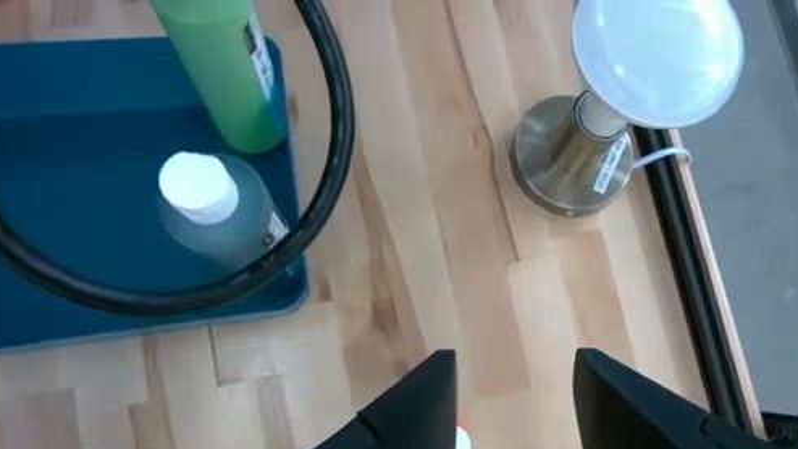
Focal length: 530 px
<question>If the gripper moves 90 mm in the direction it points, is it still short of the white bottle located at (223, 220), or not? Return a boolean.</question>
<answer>True</answer>
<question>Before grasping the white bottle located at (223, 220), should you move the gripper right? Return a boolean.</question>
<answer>False</answer>
